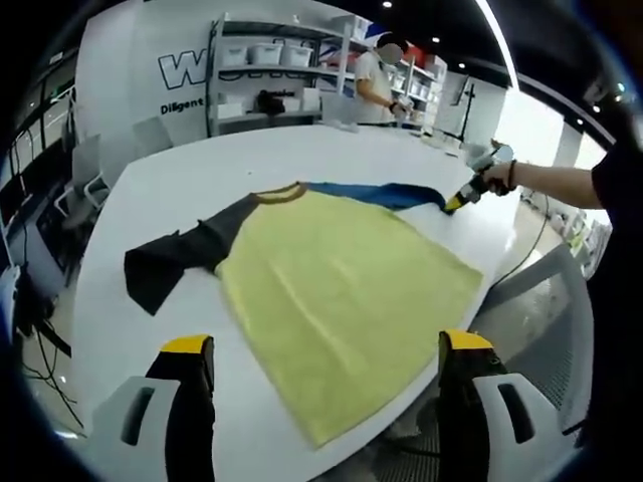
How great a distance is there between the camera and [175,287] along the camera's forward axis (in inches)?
9.53

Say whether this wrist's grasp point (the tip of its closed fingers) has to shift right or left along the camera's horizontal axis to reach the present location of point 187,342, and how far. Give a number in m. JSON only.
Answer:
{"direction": "left", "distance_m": 0.070}

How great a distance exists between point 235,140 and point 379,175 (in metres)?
0.66

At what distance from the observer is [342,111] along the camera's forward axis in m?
2.21

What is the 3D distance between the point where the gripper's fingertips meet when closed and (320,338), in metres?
0.11

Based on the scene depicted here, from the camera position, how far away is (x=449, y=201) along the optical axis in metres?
0.47

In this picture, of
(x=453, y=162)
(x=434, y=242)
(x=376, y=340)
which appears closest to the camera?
(x=376, y=340)

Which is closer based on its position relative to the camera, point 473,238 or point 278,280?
point 278,280

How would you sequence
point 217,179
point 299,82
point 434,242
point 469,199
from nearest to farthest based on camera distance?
point 434,242
point 469,199
point 217,179
point 299,82

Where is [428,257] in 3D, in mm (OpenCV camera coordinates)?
(181, 30, 347)

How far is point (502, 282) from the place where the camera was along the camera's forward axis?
1.019ft

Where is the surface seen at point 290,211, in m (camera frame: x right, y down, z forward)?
(-0.068, -0.057, 0.405)

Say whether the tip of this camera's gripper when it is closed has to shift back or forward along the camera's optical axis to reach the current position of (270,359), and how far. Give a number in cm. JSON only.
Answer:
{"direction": "forward", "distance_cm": 7.1}

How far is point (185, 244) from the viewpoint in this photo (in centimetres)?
28.4

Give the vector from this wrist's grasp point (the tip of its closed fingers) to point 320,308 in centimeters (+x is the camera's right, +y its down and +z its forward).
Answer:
(-0.4, 3.3, 12.9)

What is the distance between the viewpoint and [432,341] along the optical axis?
0.23m

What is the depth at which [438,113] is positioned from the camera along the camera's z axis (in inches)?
153.34

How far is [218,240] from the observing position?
1.024ft

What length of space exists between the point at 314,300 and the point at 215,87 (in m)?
2.12

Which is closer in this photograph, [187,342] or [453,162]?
[187,342]

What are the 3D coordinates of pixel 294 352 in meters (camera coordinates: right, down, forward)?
(-0.034, 0.121, 0.205)

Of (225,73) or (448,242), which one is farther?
(225,73)

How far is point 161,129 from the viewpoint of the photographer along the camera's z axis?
1328mm

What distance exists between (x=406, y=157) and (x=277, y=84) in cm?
240.9

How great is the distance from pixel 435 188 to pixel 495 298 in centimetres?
43.4

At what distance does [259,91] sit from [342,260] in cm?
281.0

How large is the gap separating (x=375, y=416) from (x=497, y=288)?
1.066 feet
